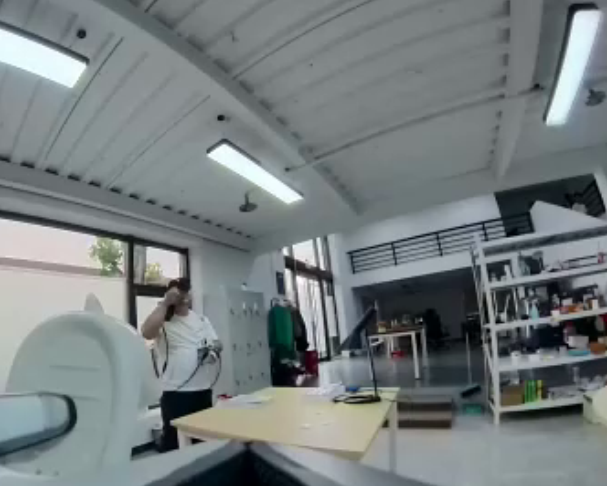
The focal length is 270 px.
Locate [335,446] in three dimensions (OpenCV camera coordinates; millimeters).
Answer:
(137, 684, 784)

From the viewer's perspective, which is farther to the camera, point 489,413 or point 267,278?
point 267,278

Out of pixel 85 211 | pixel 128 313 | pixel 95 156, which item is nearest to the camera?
pixel 95 156

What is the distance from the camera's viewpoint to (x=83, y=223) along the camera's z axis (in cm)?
248.5

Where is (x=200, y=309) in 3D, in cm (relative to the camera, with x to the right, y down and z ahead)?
(-138.5, 87.5, 343.7)

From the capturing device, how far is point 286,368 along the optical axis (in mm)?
4276

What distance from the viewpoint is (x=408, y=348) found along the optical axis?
5747 mm

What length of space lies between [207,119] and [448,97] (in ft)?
6.537

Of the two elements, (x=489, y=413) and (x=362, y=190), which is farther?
(x=362, y=190)

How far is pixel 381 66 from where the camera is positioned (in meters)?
1.917

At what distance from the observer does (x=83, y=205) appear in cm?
234.1

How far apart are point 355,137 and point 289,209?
1.543m

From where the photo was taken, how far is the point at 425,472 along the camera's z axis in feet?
5.324

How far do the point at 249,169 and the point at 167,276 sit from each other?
6.808 feet

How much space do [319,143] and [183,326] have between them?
2062mm

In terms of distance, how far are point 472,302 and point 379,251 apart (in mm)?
2444

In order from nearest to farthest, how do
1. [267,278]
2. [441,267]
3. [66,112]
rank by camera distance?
[66,112] < [267,278] < [441,267]

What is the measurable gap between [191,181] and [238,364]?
7.416ft

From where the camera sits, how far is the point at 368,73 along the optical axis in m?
1.970

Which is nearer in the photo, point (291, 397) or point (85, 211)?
point (291, 397)

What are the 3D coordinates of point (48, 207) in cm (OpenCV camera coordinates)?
(-240.2, -48.6, 201.1)

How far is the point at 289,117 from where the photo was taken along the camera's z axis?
7.520ft

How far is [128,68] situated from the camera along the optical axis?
145.3cm
